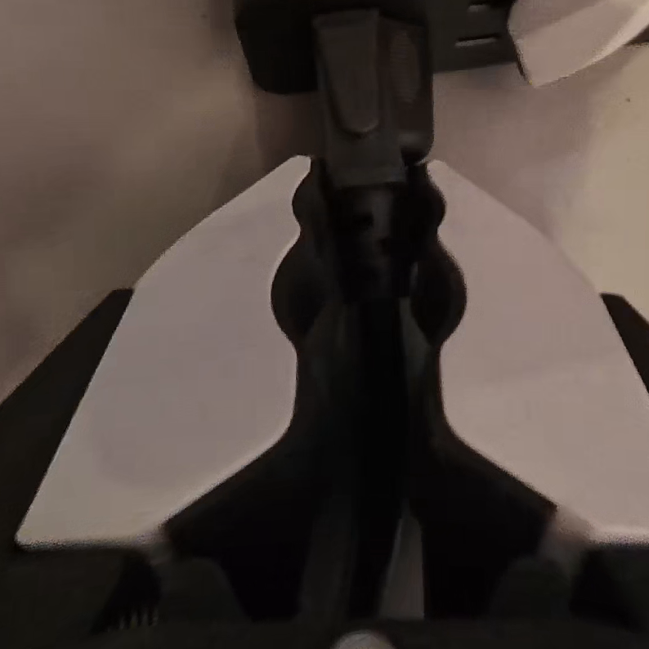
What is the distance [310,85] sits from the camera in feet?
0.468

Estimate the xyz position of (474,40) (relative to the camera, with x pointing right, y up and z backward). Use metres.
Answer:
(0.033, 0.062, -0.132)

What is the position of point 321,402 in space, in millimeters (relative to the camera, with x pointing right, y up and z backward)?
(0, -14, -145)

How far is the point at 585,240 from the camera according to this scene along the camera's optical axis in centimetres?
14.3

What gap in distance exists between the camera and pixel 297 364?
0.086 meters

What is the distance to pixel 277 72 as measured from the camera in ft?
0.448

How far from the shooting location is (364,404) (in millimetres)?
137

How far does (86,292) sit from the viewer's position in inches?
5.87

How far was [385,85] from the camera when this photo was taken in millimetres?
119

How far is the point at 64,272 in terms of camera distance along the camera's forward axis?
15.0cm

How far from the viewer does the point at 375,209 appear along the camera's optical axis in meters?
0.121
